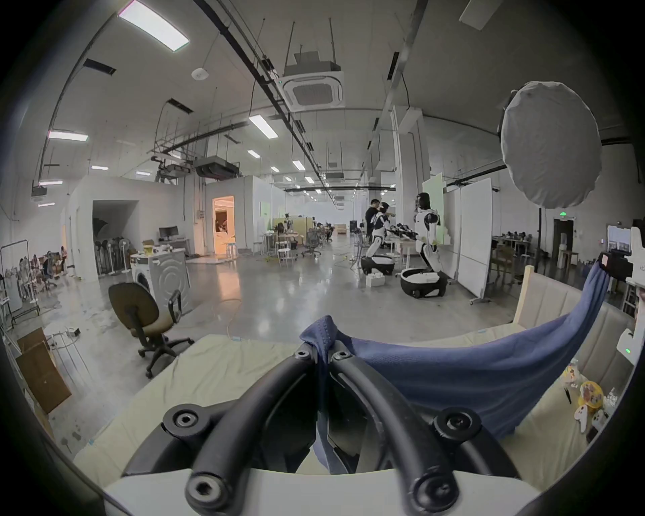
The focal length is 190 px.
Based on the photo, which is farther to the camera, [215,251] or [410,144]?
[215,251]

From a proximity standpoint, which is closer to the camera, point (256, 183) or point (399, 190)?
point (399, 190)

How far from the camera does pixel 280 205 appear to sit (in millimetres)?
7640

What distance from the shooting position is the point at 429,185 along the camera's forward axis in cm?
369.4

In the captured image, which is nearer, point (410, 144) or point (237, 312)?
point (237, 312)

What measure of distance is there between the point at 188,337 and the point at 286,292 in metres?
1.821

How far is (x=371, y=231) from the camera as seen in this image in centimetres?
427.4

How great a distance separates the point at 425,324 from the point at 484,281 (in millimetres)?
1247

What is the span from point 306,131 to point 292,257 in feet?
17.182

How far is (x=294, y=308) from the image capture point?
2.496 metres

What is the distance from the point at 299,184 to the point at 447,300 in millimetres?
6909

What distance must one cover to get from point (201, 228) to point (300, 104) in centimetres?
605.9

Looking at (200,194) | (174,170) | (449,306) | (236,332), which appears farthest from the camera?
(200,194)

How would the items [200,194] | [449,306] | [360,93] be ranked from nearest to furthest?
[449,306] < [360,93] < [200,194]

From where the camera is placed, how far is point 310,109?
2.824m

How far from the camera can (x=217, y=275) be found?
4.166 metres

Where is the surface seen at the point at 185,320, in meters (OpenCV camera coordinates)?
(-1.698, 0.772, 1.898)

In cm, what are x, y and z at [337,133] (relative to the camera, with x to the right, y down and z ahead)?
(61.0, -507.2, 667.5)

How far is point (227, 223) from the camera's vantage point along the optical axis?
6.871m

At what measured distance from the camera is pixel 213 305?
246.7 centimetres

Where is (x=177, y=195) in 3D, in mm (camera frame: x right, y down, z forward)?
(-5690, -2507, 5854)

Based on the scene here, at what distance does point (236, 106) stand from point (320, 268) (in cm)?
582.3

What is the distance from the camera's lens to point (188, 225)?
6.102 metres
